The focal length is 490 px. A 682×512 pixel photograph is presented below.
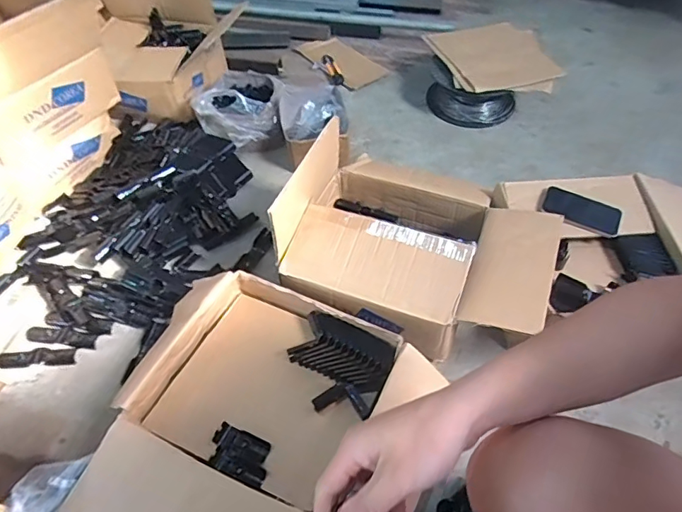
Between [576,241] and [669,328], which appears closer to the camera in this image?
[669,328]

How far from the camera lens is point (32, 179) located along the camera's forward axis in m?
1.072

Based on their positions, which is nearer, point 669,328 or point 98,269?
point 669,328

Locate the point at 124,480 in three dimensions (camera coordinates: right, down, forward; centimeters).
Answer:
(-27.6, 28.9, 65.5)

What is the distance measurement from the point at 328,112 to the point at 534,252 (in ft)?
1.788

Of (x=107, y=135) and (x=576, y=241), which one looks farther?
(x=107, y=135)

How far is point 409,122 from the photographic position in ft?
4.220

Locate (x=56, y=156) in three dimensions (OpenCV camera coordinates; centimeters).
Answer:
(-61.2, -21.5, 111.3)

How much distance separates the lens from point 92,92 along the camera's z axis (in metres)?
1.124

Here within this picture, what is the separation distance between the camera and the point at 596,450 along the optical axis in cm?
36.2

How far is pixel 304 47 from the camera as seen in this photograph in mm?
1528

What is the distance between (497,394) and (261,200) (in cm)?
85.6

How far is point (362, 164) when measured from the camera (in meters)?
1.037

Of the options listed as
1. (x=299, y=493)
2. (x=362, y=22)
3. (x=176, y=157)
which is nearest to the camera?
(x=299, y=493)

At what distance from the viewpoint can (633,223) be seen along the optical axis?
0.888 metres

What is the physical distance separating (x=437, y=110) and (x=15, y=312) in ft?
3.508

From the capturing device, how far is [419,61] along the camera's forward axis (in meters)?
1.490

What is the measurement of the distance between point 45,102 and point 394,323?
32.95 inches

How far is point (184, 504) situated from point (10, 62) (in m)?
0.843

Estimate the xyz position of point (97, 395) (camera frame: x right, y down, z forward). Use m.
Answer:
(-0.415, 0.240, 0.879)

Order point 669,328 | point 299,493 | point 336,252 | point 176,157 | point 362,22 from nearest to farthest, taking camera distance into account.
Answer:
point 669,328, point 299,493, point 336,252, point 176,157, point 362,22

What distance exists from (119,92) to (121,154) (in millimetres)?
154

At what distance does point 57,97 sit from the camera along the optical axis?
3.484 ft
